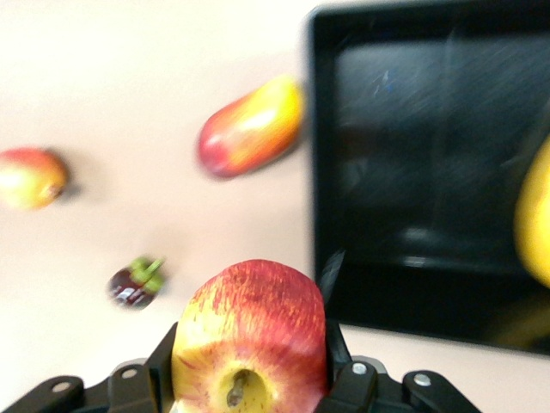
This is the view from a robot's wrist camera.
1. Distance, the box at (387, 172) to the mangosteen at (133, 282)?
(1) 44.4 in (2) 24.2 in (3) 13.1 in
(3) 13.1 in
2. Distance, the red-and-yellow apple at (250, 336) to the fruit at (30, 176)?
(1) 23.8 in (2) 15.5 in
(2) 15.5 in
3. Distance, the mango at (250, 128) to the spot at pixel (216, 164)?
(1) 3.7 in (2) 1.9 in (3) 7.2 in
(2) 1.9 in
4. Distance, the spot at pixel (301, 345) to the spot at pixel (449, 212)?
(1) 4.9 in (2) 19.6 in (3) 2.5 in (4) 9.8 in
(4) 9.8 in
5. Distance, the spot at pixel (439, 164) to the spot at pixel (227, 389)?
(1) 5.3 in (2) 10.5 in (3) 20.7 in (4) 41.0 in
(2) 10.5 in
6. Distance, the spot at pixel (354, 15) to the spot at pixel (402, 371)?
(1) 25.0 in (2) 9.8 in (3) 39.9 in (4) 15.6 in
(4) 15.6 in
